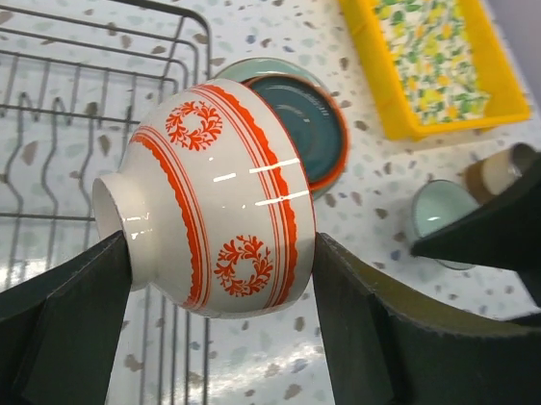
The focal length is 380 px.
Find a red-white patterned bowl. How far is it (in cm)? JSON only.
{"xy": [208, 198], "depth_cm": 12.5}
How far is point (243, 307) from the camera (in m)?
0.137
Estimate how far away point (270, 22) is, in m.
0.540
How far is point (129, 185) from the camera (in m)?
0.137
